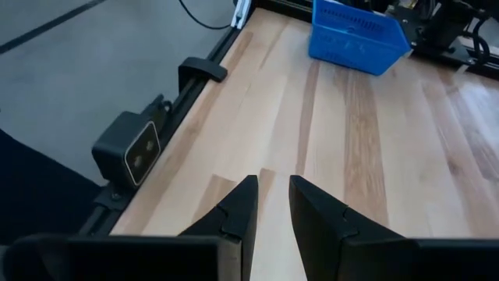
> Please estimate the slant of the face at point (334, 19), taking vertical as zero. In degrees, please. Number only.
6
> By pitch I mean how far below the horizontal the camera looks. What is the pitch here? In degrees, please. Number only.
49
